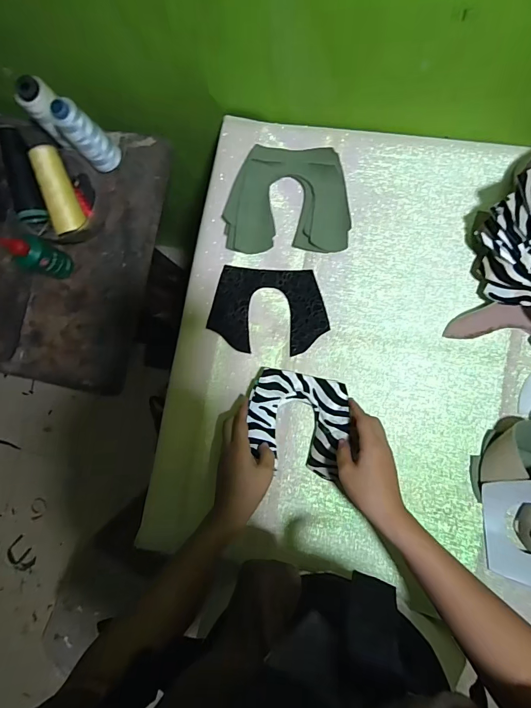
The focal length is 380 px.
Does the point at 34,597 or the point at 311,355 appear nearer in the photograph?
the point at 311,355

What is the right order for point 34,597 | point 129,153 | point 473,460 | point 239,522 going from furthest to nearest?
point 34,597, point 129,153, point 473,460, point 239,522

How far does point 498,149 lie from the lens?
49.2cm

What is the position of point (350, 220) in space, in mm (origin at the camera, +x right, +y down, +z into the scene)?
(114, -179, 515)

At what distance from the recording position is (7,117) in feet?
2.042

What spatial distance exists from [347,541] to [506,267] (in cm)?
39.1

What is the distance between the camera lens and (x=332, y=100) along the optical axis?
47.3 cm

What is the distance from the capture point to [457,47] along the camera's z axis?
0.377 m

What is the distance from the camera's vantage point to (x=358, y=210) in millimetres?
514

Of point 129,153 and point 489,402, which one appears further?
point 129,153

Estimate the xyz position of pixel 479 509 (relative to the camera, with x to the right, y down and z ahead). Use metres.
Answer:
(0.264, 0.193, 0.475)

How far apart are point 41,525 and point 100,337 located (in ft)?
3.561

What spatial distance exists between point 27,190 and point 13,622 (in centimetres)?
143.7

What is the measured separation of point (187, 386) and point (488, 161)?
0.494m

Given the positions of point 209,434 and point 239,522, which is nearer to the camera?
point 239,522

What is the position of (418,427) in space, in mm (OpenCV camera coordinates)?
(197, 95, 495)

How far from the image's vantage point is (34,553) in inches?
51.23

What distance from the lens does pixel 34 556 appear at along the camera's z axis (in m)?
1.304

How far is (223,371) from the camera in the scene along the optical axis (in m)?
0.526

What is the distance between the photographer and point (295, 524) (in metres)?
0.506

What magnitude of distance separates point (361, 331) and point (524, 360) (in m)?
0.202

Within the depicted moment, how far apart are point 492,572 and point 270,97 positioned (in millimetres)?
653

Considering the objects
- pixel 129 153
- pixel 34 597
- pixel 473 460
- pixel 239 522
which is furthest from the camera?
pixel 34 597
